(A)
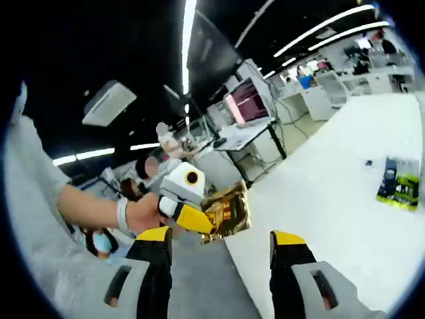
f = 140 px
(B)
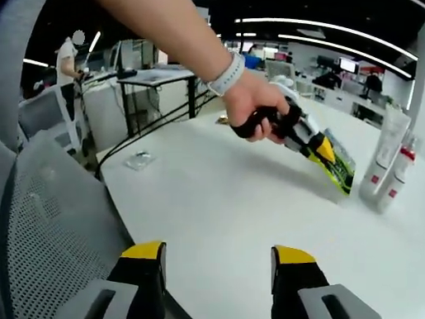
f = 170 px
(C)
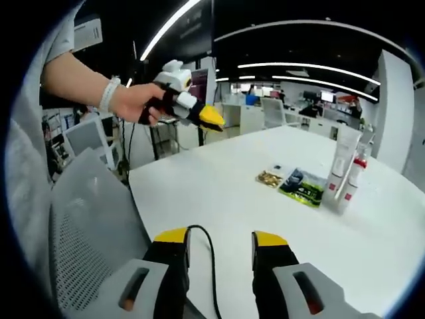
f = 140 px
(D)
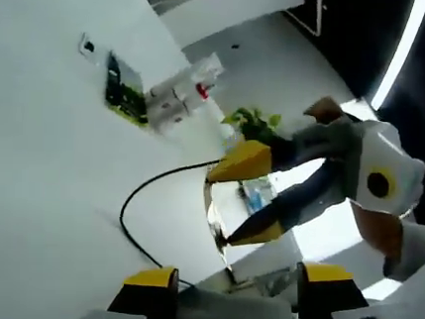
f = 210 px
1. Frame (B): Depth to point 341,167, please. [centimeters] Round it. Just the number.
26
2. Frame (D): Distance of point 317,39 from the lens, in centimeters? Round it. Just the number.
287
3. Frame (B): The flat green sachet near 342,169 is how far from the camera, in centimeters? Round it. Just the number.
26
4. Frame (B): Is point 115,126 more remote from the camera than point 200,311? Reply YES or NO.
YES
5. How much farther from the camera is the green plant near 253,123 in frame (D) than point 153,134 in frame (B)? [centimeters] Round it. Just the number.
76
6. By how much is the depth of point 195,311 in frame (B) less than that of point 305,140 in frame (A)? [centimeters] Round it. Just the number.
196
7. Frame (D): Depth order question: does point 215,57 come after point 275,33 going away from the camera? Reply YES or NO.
NO
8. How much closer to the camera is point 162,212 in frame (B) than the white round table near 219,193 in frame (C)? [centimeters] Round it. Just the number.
9
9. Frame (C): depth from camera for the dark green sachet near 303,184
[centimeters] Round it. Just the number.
34
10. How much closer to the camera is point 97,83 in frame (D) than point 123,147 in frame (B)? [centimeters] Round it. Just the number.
9
